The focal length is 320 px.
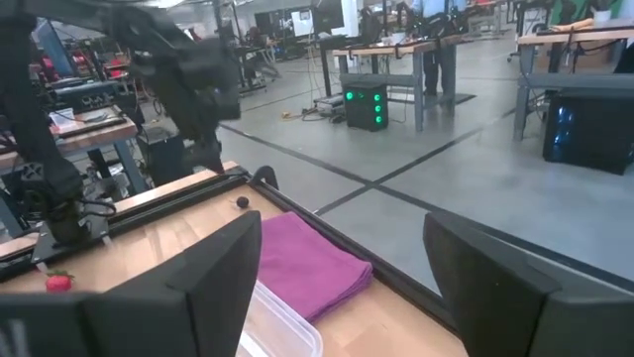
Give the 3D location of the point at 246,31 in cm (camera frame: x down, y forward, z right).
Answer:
(-222.3, 492.5, -106.9)

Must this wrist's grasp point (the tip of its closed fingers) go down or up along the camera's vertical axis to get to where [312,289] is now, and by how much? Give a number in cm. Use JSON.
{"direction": "down", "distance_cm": 13.0}

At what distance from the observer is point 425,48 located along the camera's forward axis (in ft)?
9.980

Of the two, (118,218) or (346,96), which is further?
(346,96)

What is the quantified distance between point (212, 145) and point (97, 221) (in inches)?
14.17

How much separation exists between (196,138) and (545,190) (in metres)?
2.293

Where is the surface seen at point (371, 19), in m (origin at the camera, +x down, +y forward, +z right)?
(-1.629, 3.333, 0.588)

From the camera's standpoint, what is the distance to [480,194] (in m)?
2.137

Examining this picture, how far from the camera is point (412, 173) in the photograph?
8.373 ft

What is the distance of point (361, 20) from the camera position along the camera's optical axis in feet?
11.095

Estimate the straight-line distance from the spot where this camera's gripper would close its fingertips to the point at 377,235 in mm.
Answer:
1868

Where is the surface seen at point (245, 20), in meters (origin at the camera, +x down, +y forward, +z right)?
(-2.373, 4.885, -1.076)

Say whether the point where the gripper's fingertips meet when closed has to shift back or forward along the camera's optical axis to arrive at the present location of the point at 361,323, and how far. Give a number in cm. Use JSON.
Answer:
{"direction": "forward", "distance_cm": 27.1}

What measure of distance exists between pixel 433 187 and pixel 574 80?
128.5 cm

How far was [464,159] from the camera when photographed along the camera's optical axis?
2.628m

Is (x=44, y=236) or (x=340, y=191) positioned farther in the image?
(x=340, y=191)

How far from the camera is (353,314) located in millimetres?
393

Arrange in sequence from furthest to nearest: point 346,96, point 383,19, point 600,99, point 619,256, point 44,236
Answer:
point 346,96
point 383,19
point 600,99
point 619,256
point 44,236

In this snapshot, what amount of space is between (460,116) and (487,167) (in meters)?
1.284

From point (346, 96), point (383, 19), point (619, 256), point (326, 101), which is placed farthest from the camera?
point (326, 101)

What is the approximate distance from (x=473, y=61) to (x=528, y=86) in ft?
9.569

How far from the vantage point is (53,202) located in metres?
0.574

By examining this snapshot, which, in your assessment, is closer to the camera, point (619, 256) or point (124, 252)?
point (124, 252)

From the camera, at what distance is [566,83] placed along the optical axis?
2.351 metres

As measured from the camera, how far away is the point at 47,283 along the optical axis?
20.09 inches

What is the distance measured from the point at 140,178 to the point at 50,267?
4.460 feet

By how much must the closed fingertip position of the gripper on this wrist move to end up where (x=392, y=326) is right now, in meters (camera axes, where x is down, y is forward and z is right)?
(0.156, 0.260, 0.079)
